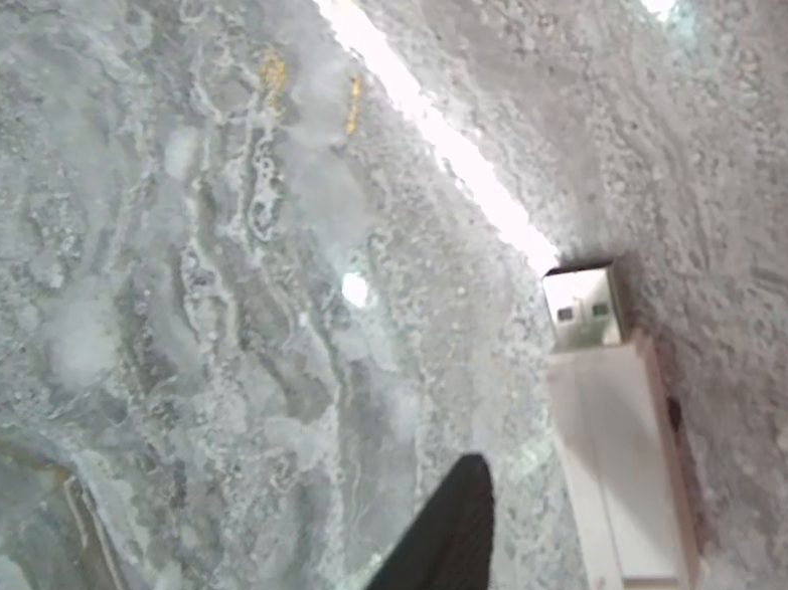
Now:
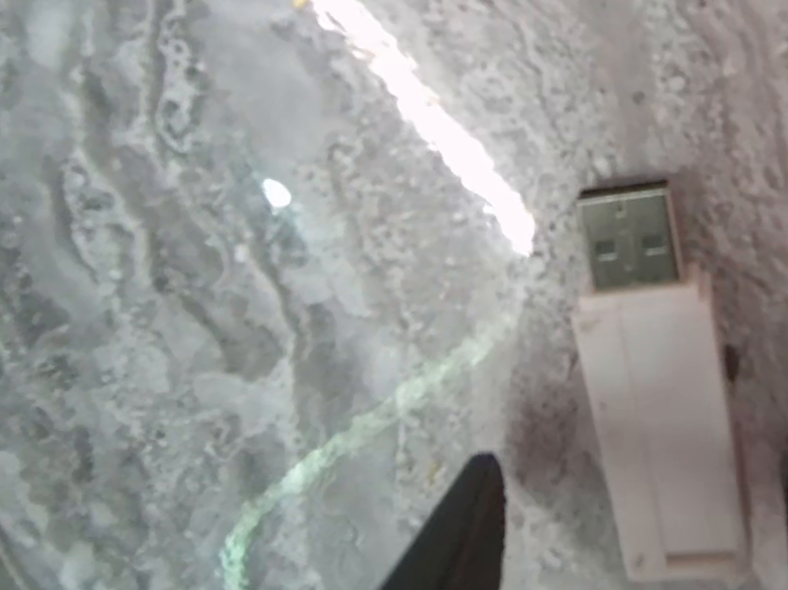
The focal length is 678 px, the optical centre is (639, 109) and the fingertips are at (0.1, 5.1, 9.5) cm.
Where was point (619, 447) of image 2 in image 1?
[580, 479]
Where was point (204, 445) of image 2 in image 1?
[269, 478]
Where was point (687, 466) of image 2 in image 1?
[635, 498]
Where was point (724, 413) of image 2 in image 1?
[663, 453]
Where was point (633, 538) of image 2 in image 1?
[595, 561]
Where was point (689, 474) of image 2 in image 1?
[638, 505]
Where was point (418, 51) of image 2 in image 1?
[432, 164]
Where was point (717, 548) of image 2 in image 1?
[663, 574]
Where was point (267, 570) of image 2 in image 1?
out of view
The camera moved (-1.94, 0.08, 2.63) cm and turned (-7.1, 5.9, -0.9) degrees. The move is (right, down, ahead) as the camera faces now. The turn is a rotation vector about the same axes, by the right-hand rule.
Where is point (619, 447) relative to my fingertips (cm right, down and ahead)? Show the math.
In image 1: (580, 479)
Lens distortion: small
With the camera's turn undone = (580, 479) rotated by (7.1, -5.9, 0.9) degrees = (509, 379)
Parallax in x = 509 - 619 = -110 px
Pixels from centre = 509 - 639 = -130 px
Depth = (focal length * move right - pixels from centre * move ahead) / parallax = (678 * (-1.94) - (-130) * 2.63) / (-110) = (-1315.32 - (-341.9)) / (-110) = -973.42 / (-110) = 8.8 cm
Right of the camera ≈ -0.3 cm
Down from the camera ≈ 4.1 cm
Offset = (right, down, depth) - fingertips = (-0.3, 4.1, 8.8) - (0.1, 5.1, 9.5) = (-0.4, -1.0, -0.7) cm
Between the fingers? maybe
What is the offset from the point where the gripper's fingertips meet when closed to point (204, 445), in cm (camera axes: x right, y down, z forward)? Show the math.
In image 1: (269, 478)
Lens distortion: small, but non-square pixels can throw off triangulation
Depth by eye ≈ 10.7 cm
Right of the camera ≈ -6.9 cm
Down from the camera ≈ 5.0 cm
Offset = (right, down, depth) - fingertips = (-6.9, 5.0, 10.7) - (0.1, 5.1, 9.5) = (-7.0, -0.1, 1.2) cm
Between the fingers? no
